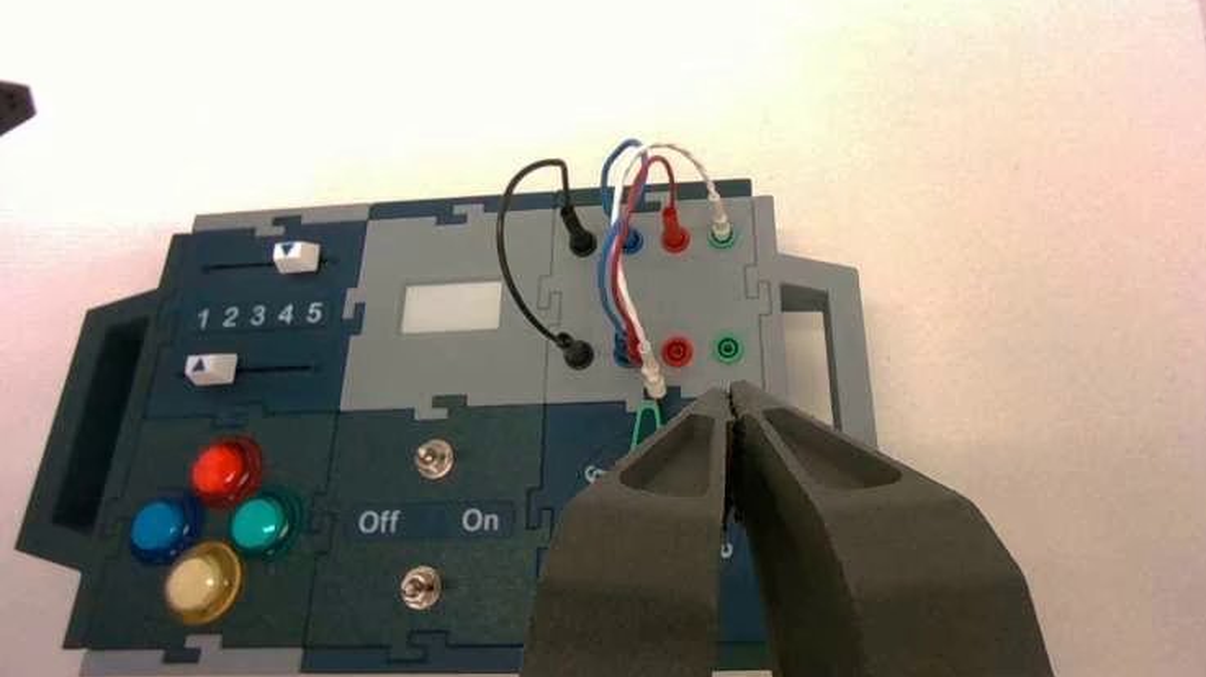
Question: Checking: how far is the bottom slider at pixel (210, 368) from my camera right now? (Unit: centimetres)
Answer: 32.6 centimetres

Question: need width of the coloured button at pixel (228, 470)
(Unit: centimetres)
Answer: 2.9 centimetres

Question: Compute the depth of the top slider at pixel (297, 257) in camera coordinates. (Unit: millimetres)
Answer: 337 millimetres

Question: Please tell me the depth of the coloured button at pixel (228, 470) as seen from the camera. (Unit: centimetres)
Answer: 30.7 centimetres

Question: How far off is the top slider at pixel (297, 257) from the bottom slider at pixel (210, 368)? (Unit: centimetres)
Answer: 6.5 centimetres

